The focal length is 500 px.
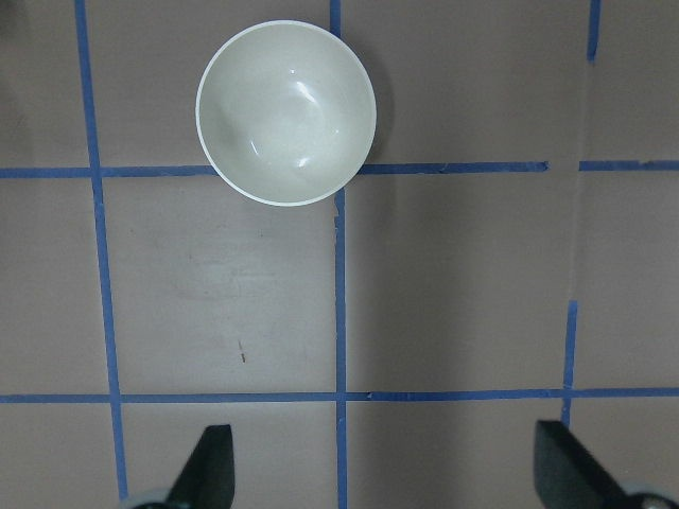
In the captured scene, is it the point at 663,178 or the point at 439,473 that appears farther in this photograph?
the point at 439,473

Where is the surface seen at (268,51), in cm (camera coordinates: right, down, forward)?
(-7.1, -18.1, 44.5)

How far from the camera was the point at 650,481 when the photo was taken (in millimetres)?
564

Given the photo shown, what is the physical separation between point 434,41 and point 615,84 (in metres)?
0.176

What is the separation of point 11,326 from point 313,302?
0.325 meters

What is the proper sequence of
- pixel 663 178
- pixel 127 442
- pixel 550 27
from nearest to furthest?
pixel 550 27, pixel 663 178, pixel 127 442

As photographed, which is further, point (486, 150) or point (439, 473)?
point (439, 473)

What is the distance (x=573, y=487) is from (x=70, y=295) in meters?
0.531

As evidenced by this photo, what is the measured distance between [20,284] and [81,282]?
64mm

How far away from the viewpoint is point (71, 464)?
1.858 feet

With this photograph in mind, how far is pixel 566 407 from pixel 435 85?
0.370m

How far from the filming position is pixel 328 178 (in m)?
0.471

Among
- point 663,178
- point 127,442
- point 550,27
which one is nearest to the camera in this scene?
point 550,27

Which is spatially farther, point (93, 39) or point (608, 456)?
point (608, 456)

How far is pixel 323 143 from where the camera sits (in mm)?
484

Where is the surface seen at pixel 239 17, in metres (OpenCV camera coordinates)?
(-0.103, -0.222, 0.466)

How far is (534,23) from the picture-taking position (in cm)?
45.6

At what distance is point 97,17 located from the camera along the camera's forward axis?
46.1cm

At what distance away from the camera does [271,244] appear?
1.668 ft

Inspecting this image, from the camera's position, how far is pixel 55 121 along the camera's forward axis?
1.580 feet

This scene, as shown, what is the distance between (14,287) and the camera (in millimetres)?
519

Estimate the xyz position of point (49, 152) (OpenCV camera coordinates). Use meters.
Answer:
(-0.295, -0.100, 0.488)

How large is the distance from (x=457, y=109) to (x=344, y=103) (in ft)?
0.360
